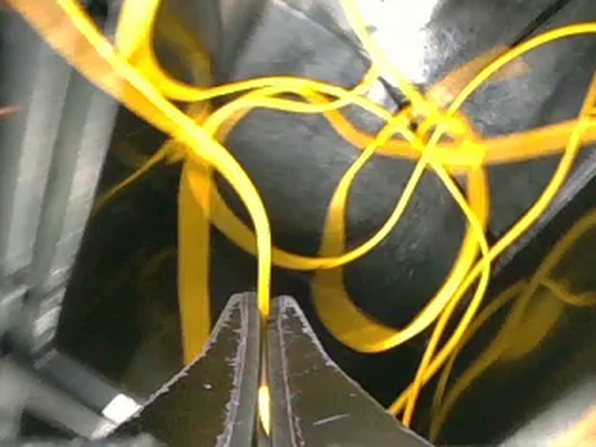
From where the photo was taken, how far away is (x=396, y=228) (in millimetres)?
227

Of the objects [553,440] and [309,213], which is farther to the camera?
[309,213]

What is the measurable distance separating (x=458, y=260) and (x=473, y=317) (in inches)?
0.69

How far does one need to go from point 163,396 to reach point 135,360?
0.412 feet

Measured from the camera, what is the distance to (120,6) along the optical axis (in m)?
0.122

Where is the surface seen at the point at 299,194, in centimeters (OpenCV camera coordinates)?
(0.0, -0.9, 23.3)

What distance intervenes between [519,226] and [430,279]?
0.038 metres

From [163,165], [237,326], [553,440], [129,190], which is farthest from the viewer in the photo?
[163,165]

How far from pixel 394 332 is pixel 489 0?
0.117 meters

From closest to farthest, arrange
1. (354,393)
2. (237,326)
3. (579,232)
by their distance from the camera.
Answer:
1. (354,393)
2. (237,326)
3. (579,232)

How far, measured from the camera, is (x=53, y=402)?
20.4 cm

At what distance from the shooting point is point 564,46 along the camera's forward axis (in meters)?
0.176

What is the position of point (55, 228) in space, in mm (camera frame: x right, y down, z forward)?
(-55, 1, 165)

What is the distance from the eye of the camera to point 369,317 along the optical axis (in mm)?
254

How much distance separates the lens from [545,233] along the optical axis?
204 mm

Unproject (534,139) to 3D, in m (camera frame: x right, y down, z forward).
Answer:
(0.061, -0.022, 0.193)

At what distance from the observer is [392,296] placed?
24.5cm

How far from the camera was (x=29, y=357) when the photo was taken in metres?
0.203

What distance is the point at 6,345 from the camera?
20.4 cm

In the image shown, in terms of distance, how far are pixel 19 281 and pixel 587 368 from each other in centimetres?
13.1

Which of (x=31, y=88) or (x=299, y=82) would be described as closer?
(x=31, y=88)
